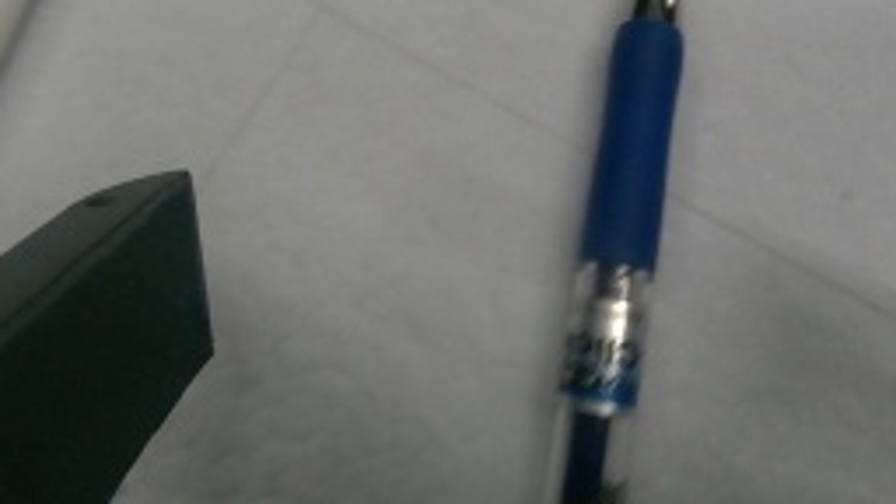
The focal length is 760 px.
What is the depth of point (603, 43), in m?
0.129
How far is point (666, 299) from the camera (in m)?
0.119
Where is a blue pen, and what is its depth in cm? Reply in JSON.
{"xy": [600, 362], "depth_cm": 10.6}
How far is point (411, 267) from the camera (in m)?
0.121
